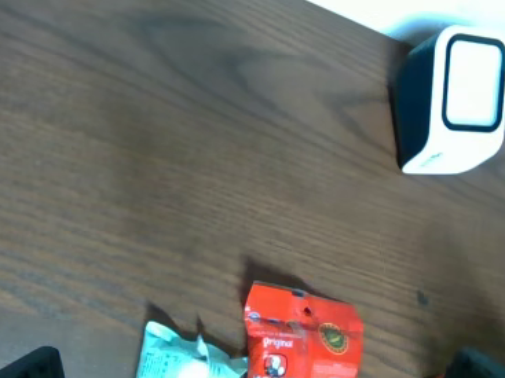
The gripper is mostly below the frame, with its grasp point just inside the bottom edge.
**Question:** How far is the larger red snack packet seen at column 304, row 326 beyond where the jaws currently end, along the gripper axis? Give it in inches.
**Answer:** About 8.2 inches.

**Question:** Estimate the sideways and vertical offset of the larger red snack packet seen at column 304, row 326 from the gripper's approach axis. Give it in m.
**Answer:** 0.043 metres to the right, 0.163 metres down.

